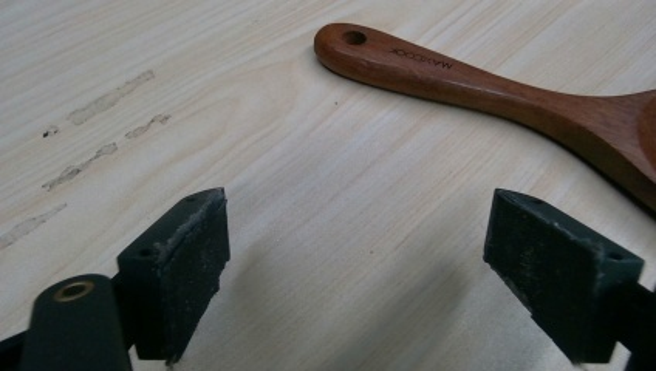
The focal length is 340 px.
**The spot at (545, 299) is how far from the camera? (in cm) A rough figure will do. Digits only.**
7

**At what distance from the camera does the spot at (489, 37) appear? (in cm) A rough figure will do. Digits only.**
15

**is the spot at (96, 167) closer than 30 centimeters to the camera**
Yes

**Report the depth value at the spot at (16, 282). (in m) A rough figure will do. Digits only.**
0.11

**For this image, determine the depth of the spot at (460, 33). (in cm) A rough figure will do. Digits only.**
16

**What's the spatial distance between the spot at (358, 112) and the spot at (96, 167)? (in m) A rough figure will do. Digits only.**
0.11

